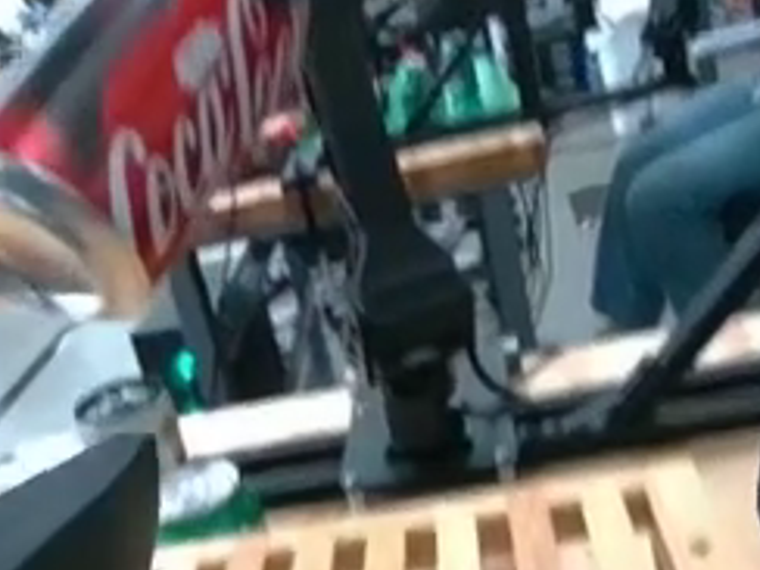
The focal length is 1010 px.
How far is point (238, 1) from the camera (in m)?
0.290
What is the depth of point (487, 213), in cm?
188.0
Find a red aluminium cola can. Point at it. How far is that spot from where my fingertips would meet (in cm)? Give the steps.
Where the fingertips would meet: pixel (470, 480), depth ~ 11.0 cm
Red aluminium cola can: pixel (110, 129), depth ~ 25.2 cm
Forward = object depth - fingertip depth = 25.2 - 11.0 = 14.2 cm
Right of the fingertips ~ -7.7 cm
Down from the fingertips ~ -6.3 cm
Straight-line distance = sqrt(forward**2 + right**2 + down**2) = sqrt(14.2**2 + (-7.7)**2 + (-6.3)**2) = 17.3 cm
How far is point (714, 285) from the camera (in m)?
0.698
